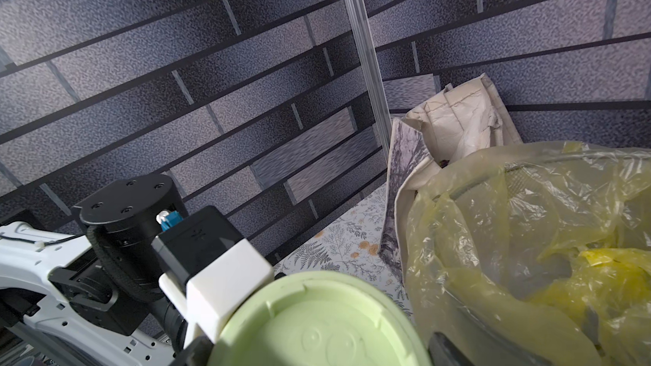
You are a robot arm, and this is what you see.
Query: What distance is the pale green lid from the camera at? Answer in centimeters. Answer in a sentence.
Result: I'd estimate 8.1 cm.
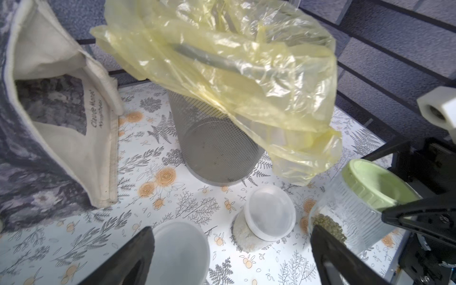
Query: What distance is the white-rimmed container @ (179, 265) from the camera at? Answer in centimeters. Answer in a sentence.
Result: I'd estimate 11.8 cm.
